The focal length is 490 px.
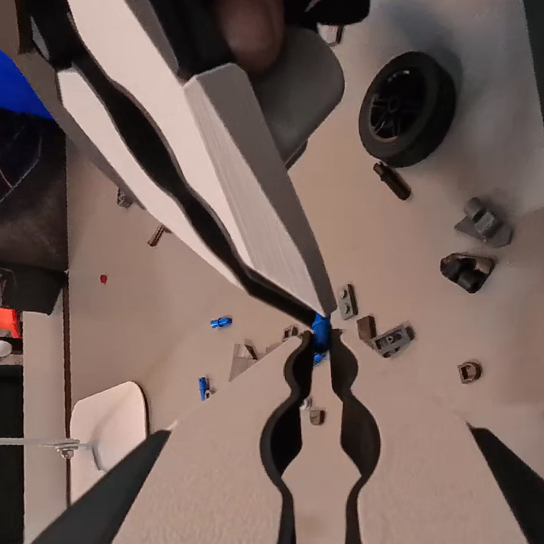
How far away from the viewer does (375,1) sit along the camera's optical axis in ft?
0.89

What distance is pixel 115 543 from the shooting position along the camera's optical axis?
2.66 inches

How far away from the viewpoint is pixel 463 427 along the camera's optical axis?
0.09m

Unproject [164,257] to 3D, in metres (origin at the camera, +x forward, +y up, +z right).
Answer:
(0.403, 0.004, -0.080)

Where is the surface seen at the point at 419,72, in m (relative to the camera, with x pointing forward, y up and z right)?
(0.219, 0.077, 0.062)

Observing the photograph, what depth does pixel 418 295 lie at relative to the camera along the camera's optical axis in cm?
21.2

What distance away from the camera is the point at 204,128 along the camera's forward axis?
122mm

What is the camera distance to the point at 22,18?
0.16 m

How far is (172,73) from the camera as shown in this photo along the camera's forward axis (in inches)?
4.73

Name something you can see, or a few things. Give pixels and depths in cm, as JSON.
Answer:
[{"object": "wheel", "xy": [409, 107], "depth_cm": 22.1}]

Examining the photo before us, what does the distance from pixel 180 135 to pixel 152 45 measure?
0.058 feet

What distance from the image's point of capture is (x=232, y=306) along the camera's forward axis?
320 millimetres
